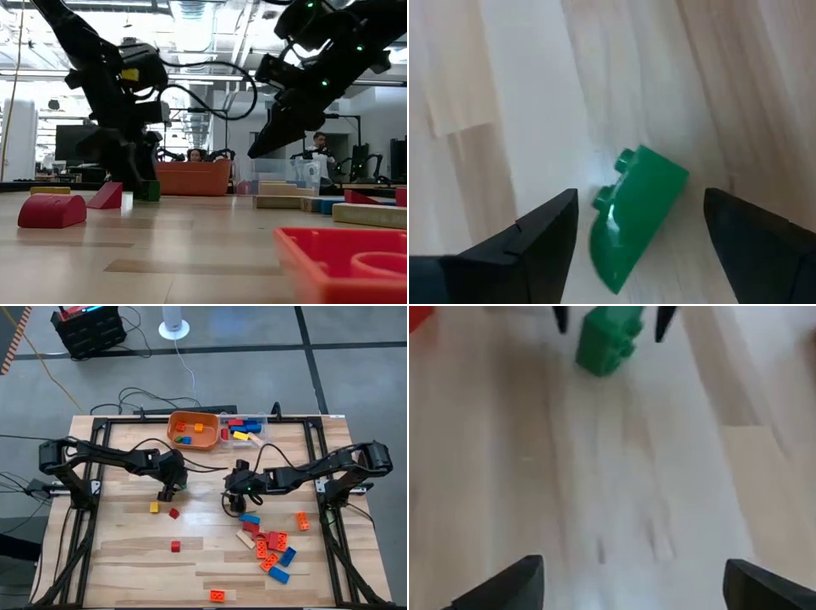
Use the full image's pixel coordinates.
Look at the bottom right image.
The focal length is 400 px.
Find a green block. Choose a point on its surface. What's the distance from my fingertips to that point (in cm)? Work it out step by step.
Where the fingertips would meet: at (637, 573), depth ≈ 10.9 cm
Green block: at (608, 333), depth ≈ 20.8 cm
Ahead = object depth - fingertip depth = 20.8 - 10.9 = 9.9 cm
Right of the fingertips ≈ -0.5 cm
Down from the fingertips ≈ -10.9 cm
Distance = sqrt(ahead^2 + right^2 + down^2) = sqrt(9.9^2 + (-0.5)^2 + (-10.9)^2) = 14.7 cm
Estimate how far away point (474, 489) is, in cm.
19.0
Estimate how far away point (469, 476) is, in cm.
19.2
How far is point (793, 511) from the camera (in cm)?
22.1
